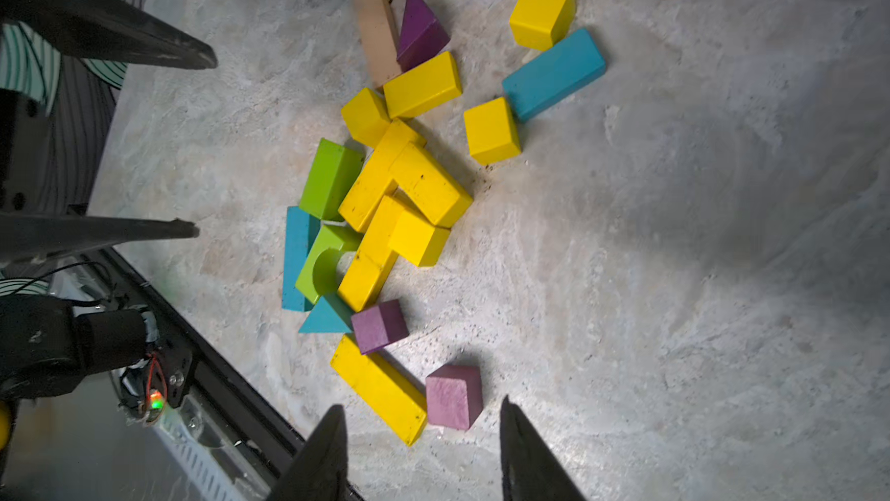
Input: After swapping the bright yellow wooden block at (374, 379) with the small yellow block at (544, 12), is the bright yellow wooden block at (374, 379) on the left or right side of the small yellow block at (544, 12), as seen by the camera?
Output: right
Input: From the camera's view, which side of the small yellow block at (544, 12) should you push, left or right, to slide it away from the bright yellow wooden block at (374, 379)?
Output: left
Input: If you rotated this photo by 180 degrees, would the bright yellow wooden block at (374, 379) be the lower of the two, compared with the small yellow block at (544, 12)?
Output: no
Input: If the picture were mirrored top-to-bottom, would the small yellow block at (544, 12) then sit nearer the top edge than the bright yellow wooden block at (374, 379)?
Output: no
